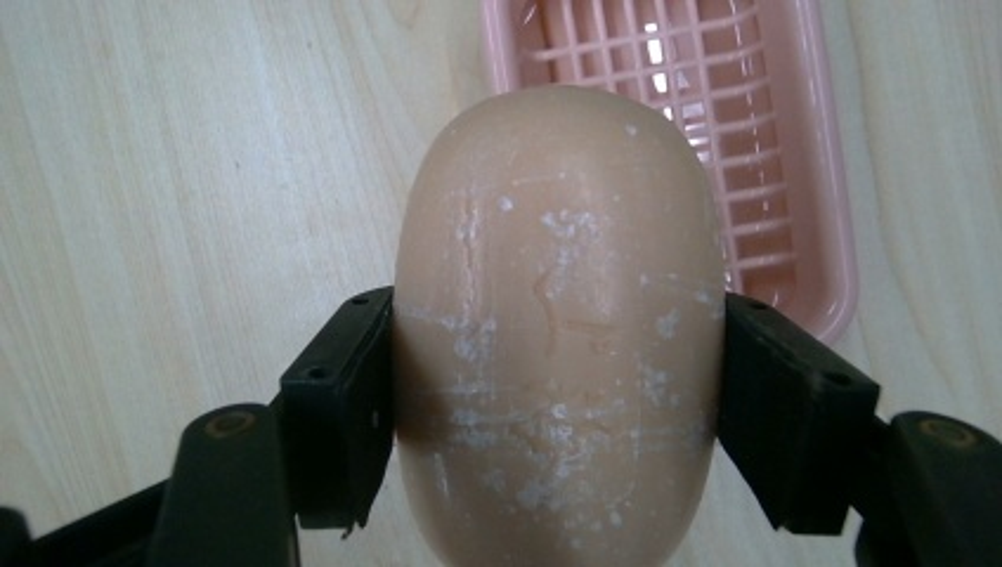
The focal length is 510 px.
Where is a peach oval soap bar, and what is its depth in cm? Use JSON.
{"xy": [558, 298], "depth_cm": 7.1}
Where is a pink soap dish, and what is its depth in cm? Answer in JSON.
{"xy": [719, 62], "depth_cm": 14.0}
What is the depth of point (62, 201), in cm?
16.8
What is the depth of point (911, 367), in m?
0.161
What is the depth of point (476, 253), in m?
0.073
